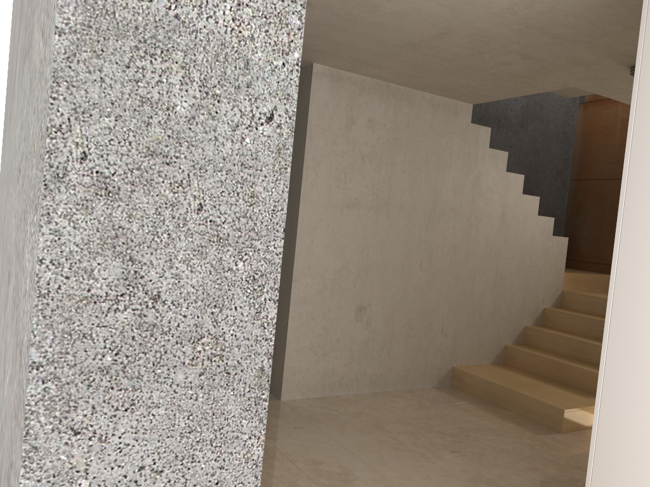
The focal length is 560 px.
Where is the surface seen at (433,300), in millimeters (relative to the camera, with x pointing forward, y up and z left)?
(4865, -496, -941)

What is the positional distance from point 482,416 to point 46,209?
4320 millimetres

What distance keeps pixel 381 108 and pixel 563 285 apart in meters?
2.80

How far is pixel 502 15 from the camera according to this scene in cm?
288

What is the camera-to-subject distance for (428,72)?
4.05 metres

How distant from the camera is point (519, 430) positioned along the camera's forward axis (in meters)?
4.04

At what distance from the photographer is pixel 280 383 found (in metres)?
4.20

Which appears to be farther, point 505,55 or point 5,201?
point 505,55

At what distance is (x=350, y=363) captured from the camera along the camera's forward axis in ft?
14.7

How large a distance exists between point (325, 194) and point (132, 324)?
3.81m

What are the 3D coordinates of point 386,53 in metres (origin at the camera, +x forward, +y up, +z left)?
(3.70, 1.25, -0.41)

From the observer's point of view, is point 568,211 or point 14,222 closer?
point 14,222

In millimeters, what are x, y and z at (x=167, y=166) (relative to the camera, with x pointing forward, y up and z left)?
(456, 63, 128)

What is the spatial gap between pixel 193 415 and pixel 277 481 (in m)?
2.65

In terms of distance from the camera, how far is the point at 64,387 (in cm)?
43

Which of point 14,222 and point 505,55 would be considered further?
point 505,55

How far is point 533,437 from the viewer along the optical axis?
12.9 ft

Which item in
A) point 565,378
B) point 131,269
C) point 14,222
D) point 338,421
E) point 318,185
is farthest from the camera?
point 565,378

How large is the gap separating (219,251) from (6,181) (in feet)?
5.03

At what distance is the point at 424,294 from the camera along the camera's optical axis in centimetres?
481

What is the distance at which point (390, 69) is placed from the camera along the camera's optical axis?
406cm

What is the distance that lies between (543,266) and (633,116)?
3.66m

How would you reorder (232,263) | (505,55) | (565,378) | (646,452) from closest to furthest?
(232,263)
(646,452)
(505,55)
(565,378)
